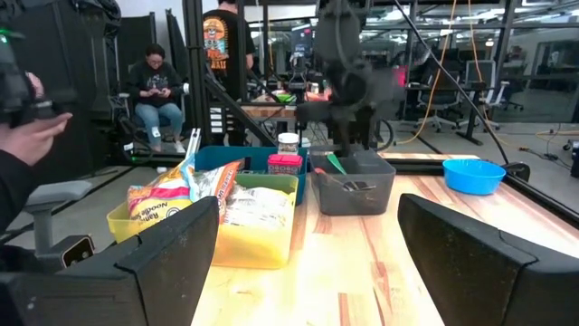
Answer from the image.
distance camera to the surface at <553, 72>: 387 centimeters
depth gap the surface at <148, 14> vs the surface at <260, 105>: 138 centimeters
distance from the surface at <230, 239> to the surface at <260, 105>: 157 centimeters
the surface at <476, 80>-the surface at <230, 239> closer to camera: the surface at <230, 239>
